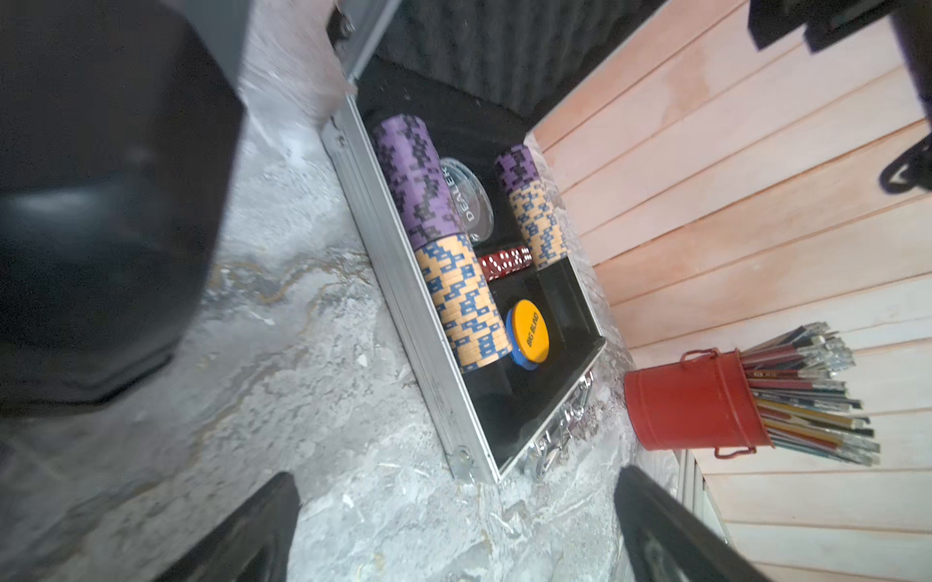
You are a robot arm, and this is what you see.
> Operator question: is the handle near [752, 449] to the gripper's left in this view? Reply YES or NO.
NO
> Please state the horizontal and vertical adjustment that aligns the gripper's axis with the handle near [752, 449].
right: 301 mm / down: 191 mm
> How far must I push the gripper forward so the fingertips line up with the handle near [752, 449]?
168 mm
